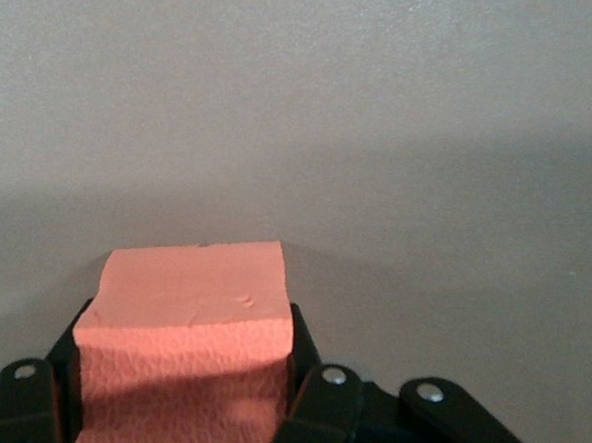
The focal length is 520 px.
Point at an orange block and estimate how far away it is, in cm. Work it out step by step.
Pixel: (183, 336)
Endpoints: (80, 352), (290, 352)
Apparent size = 290 - 80 = 210 px
Real size: about 5.1 cm
Depth = focal length * real size / apparent size = 520 * 5.1 / 210 = 12.6 cm
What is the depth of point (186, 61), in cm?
17.5
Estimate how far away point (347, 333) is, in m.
0.185
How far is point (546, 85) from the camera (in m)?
0.178
